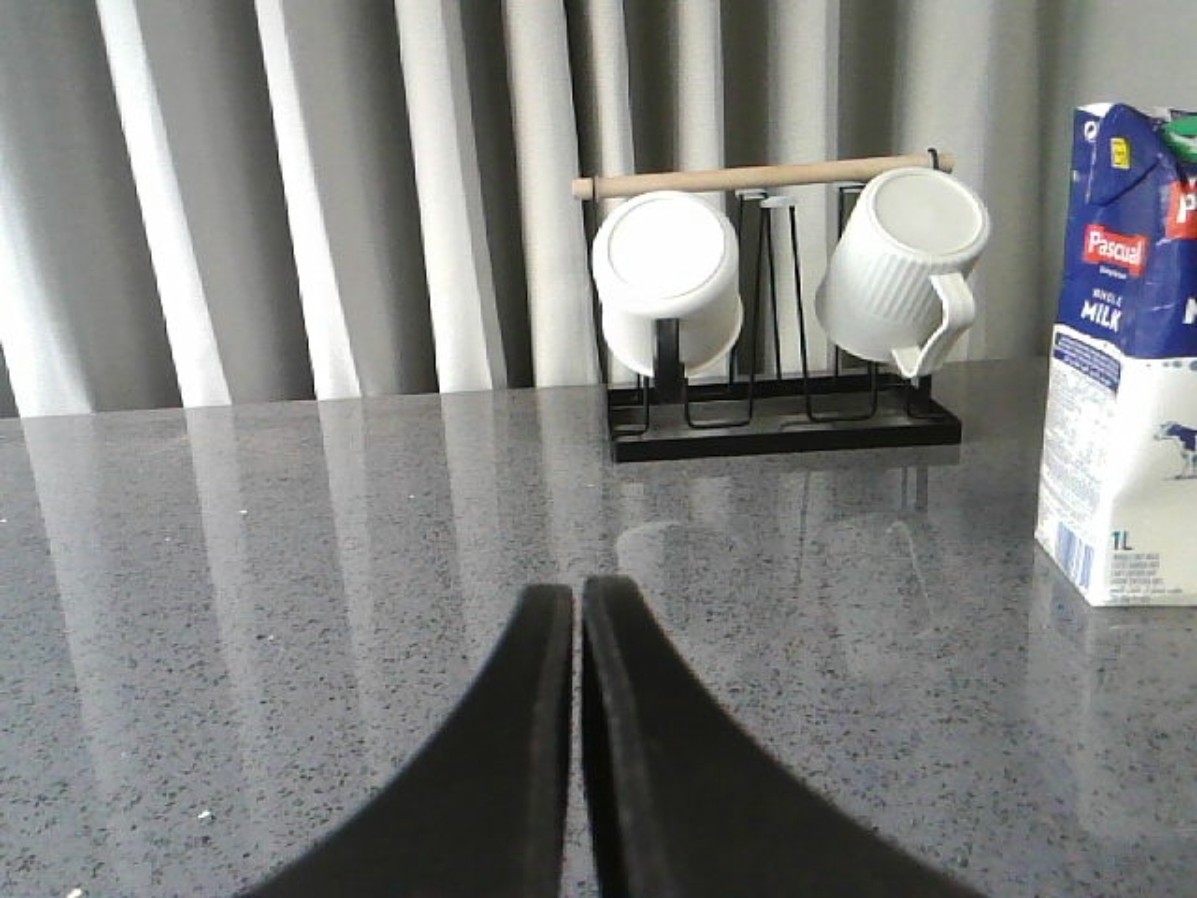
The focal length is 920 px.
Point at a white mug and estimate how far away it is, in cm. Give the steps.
Pixel: (894, 300)
Edge pixels: (871, 360), (950, 176)
Size in the image = √((950 - 871)² + (360 - 176)²) = 200 px
True size ≈ 12.0 cm
Depth = focal length × true size / size in the image = 920 × 12.0 / 200 = 55.2 cm
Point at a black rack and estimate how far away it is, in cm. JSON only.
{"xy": [857, 403], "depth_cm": 66.7}
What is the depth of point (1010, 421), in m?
0.625
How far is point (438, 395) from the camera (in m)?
0.784
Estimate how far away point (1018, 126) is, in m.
0.770
